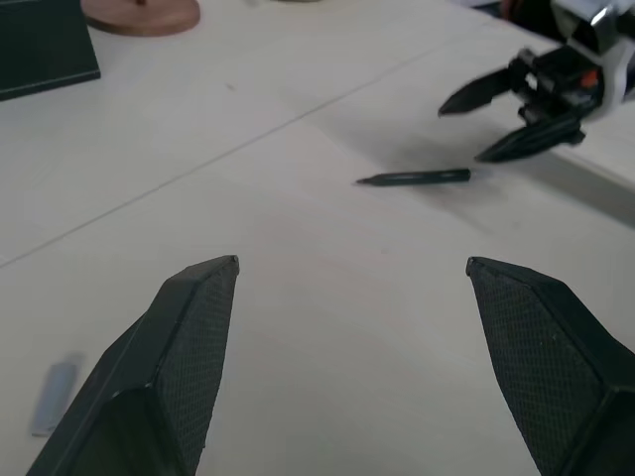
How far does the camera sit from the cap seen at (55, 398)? Looks like 181 mm.
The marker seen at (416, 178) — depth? Depth: 325 mm.
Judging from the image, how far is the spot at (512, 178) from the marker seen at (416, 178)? It comes to 100 mm.
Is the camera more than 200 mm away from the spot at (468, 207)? yes
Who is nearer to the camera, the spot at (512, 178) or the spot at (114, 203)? The spot at (114, 203) is nearer the lens.
